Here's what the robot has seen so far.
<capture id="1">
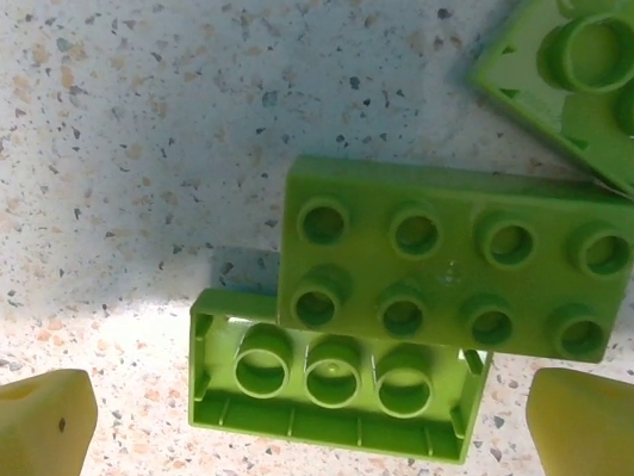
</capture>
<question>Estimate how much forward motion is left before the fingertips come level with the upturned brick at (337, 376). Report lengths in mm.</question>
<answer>14 millimetres.</answer>
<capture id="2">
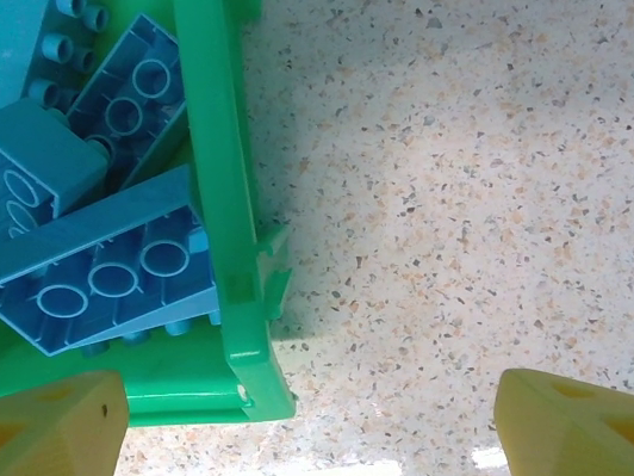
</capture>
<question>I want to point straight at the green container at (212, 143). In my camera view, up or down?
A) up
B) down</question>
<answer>A</answer>
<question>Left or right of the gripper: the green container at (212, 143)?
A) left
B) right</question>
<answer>A</answer>
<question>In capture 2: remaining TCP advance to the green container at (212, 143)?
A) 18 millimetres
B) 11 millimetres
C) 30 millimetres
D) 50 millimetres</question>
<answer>C</answer>
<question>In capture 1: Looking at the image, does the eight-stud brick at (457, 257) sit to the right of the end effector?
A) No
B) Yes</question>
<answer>B</answer>
